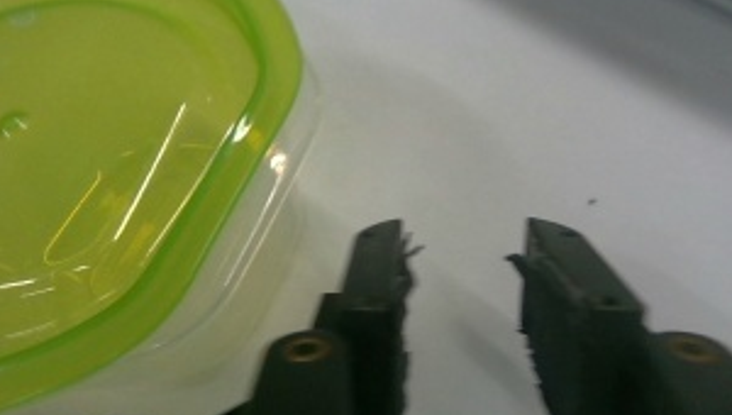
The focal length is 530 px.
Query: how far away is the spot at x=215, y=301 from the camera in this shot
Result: The spot at x=215, y=301 appears at a camera distance of 14.5 cm.
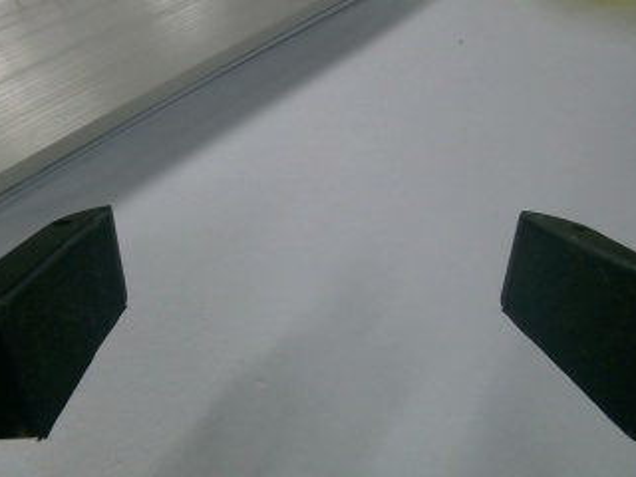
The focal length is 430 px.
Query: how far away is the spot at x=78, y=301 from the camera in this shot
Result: The spot at x=78, y=301 appears at a camera distance of 7.8 cm.
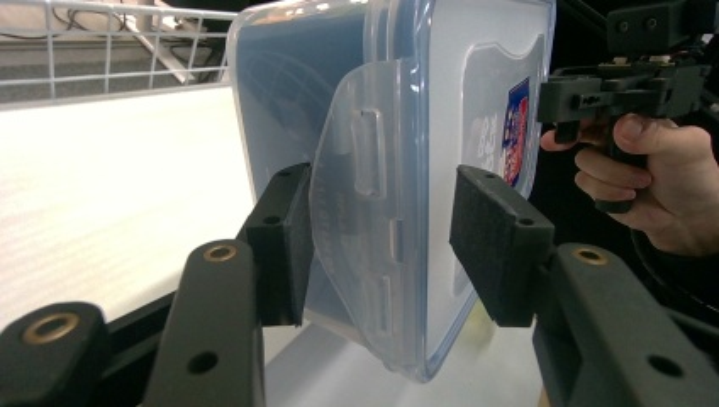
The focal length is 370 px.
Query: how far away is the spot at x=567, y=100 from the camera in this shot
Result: The spot at x=567, y=100 appears at a camera distance of 20.7 cm.
